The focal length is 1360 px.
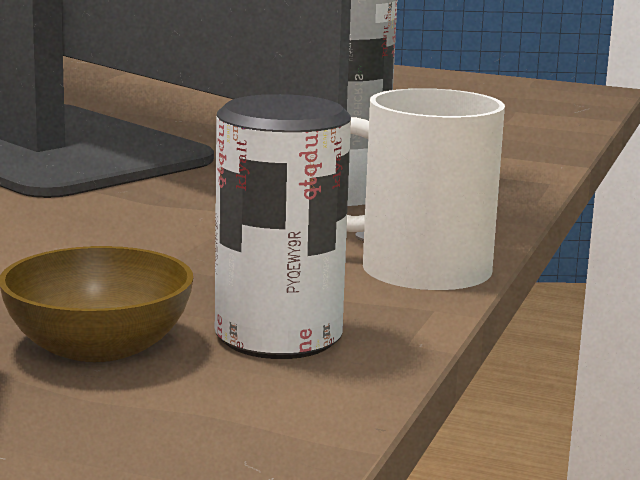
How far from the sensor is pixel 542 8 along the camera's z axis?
323.7 cm

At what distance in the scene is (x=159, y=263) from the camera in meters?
0.708

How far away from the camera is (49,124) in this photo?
1.008 meters

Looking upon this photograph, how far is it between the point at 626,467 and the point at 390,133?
1.472 meters

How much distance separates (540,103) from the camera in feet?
4.185

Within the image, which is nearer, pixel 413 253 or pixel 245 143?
pixel 245 143

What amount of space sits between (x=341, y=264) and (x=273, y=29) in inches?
8.61

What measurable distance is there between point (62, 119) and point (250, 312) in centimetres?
40.3

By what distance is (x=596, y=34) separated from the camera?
10.711ft

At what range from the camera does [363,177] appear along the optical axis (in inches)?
36.71

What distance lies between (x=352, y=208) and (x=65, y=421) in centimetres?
36.8

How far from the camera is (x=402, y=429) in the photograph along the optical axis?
606 mm

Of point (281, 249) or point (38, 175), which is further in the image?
point (38, 175)

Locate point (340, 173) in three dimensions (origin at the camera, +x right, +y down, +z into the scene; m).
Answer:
(0.010, -0.032, 0.659)

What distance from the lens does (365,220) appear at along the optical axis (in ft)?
2.635

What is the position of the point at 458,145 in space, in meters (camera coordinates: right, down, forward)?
(0.077, -0.053, 0.754)

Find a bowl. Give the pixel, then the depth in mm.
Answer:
[96, 288], 715 mm

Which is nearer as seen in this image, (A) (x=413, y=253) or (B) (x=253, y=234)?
(B) (x=253, y=234)
